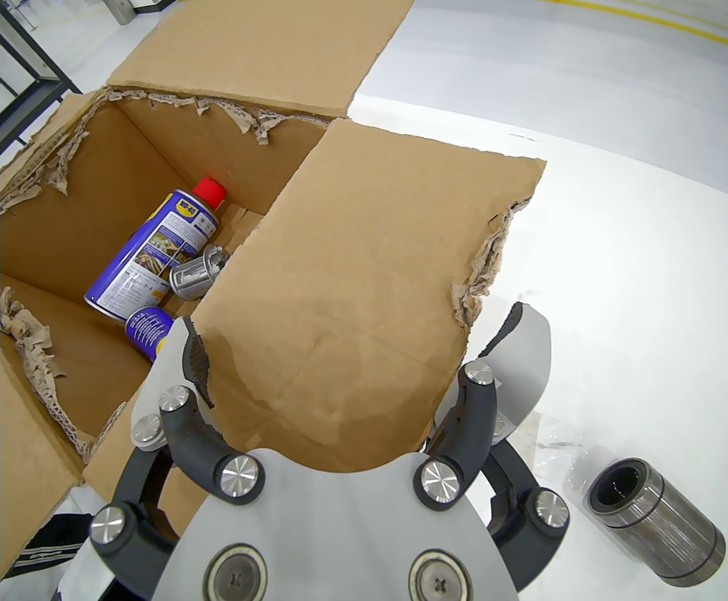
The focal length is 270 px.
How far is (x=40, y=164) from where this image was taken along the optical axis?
0.861ft

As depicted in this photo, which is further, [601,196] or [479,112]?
[479,112]

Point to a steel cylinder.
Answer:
(655,530)

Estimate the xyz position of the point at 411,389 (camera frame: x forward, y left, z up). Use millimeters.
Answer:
(116, -29, -40)

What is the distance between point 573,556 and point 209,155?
1.589ft

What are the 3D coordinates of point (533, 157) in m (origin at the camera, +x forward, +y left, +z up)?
(0.314, -0.235, 0.171)

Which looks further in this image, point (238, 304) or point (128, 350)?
point (128, 350)

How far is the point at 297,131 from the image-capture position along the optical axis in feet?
0.64

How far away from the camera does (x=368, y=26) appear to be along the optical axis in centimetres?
16.7

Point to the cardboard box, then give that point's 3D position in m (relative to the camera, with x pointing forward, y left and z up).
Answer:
(141, 149), at (0.332, 0.247, 0.184)

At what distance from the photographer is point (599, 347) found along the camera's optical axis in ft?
0.75

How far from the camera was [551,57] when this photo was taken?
4.215ft

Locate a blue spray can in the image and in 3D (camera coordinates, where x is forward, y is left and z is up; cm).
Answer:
(157, 251), at (30.8, 20.7, 5.1)

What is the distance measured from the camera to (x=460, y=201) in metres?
0.13

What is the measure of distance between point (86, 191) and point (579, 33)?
2.38 metres

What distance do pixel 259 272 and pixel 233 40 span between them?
0.21 m

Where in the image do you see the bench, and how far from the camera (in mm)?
(625, 227), 261 mm

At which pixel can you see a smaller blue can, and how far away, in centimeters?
(148, 330), 28.6 centimeters

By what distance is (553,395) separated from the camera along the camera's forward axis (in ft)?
0.74

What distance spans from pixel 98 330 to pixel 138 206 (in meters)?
0.17

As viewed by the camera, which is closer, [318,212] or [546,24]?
[318,212]

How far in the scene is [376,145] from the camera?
153 mm
